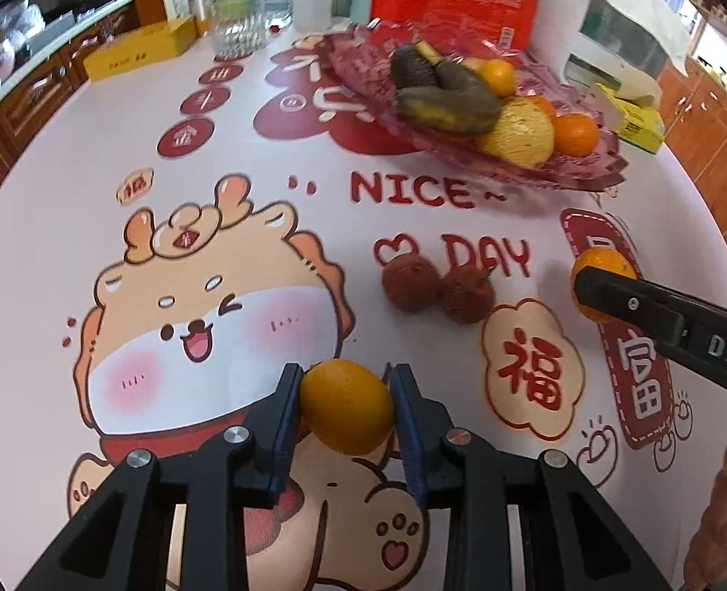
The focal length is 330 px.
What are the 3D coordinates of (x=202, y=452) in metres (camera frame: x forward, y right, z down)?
(0.067, -0.039, 0.039)

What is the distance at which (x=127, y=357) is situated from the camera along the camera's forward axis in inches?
5.99

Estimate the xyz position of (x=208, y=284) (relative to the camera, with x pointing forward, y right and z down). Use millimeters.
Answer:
(179, -91, -6)

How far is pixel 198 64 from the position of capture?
0.317 metres

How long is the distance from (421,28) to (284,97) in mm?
176

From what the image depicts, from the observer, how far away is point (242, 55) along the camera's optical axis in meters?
0.329

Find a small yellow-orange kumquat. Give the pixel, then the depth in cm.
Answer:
(346, 404), 10.3 cm

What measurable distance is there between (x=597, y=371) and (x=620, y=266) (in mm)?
92

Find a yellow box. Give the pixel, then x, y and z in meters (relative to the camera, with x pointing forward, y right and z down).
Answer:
(141, 50), at (0.301, -0.326, -0.371)

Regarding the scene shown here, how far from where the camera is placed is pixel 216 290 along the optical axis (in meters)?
0.178

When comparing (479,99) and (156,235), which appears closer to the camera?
(479,99)

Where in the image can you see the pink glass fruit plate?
(605, 173)

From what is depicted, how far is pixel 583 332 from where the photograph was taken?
0.193 metres

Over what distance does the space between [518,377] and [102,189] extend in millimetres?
347

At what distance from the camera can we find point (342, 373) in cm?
10.8

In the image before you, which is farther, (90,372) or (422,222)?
(422,222)

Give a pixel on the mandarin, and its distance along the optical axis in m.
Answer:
(602, 262), 0.131 m

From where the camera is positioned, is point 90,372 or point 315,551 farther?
point 90,372

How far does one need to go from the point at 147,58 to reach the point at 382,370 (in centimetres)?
53.9

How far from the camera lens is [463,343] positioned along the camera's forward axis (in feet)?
0.592

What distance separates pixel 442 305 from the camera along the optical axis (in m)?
0.182
